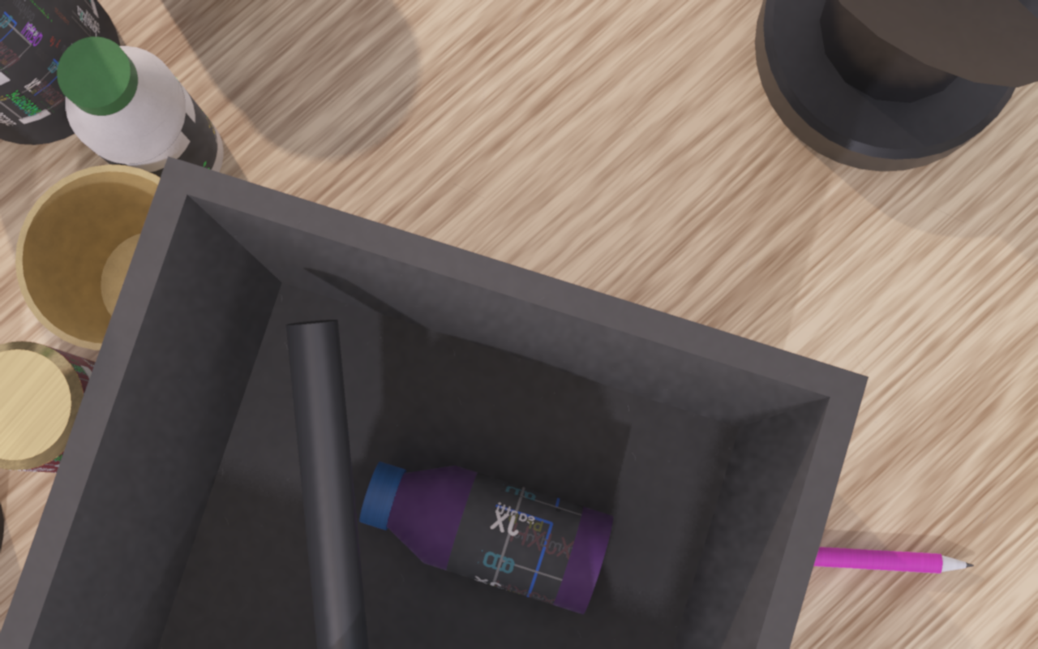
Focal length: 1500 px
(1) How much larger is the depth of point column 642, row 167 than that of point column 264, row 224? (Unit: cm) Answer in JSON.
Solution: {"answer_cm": 21.1}
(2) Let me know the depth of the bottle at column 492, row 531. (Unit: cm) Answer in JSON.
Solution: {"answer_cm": 68.8}
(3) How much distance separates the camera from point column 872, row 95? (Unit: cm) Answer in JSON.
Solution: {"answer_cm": 72.5}
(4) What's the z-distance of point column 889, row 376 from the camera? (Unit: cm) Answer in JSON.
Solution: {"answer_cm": 74.8}
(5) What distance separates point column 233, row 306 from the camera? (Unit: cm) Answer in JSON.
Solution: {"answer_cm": 66.2}
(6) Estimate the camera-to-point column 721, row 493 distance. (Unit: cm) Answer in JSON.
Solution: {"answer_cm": 73.1}
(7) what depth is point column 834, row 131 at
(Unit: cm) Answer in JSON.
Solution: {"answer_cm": 72.7}
